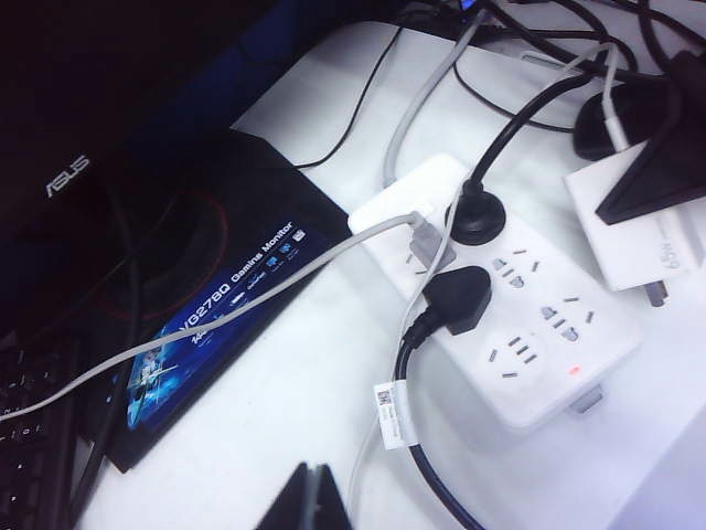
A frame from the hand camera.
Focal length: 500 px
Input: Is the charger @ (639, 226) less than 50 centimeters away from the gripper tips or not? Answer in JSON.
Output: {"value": true}
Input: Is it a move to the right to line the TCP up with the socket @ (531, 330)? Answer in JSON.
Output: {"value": true}
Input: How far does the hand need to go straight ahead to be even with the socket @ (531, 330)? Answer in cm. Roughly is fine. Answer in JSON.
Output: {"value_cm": 16}
